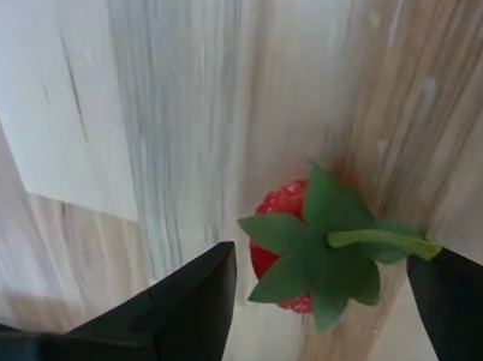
Q1. How far must the arm move sideways so the gripper is aligned with the red strawberry?
A1. 0.4 inches to the left

Q2. To aim straight at the red strawberry, how far up or down in the tool frame should the gripper travel?
A2. 0.8 inches up

